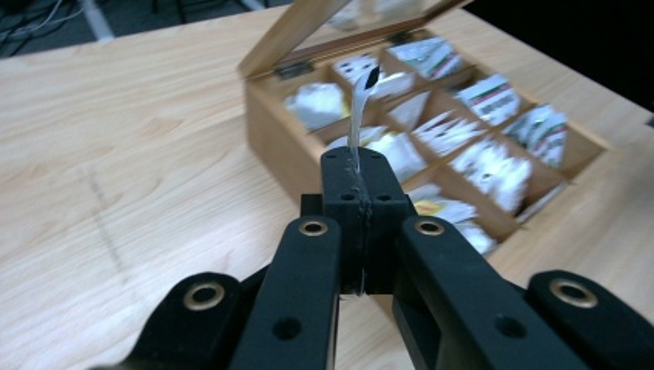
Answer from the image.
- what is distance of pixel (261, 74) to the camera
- 27.3 centimeters
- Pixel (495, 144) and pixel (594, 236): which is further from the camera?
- pixel (594, 236)
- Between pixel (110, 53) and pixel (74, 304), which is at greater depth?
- pixel (110, 53)
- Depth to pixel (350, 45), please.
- 32.1 centimeters
